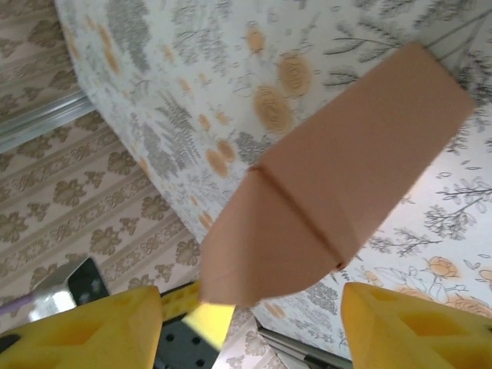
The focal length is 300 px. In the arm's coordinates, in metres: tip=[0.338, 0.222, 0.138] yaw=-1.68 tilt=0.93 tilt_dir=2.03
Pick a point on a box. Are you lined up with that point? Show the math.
Box: at (338, 185)
Spot straight below the gripper: (440, 122)
Error right in the picture ≈ -0.002 m
Error up in the picture ≈ 0.023 m (as if seen from straight overhead; perspective puts the point's pixel below the landing spot)
Picture right, in the arm's axes = (cos(yaw), sin(yaw)) = (cos(-1.68), sin(-1.68)) = (-0.109, -0.994)
Picture up, in the arm's axes = (-sin(yaw), cos(yaw)) = (0.994, -0.109)
Move = error right × picture right + error up × picture up = -0.002 × (-0.109, -0.994) + 0.023 × (0.994, -0.109) = (0.023, -0.001) m
Target = tip + move = (0.338, 0.222) + (0.023, -0.001) = (0.361, 0.221) m
Distance to move = √(0.023² + (-0.001)²) = 0.023 m
Lined up (within 0.02 m)? 0.023 ≥ 0.02, so no
